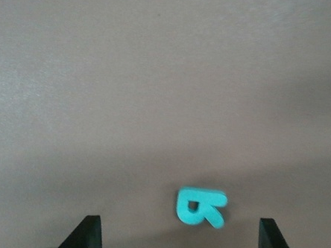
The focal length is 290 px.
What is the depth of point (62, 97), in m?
0.20
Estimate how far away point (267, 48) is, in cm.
19.6
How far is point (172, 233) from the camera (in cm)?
21.2
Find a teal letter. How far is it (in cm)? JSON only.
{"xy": [200, 206], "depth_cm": 20.2}
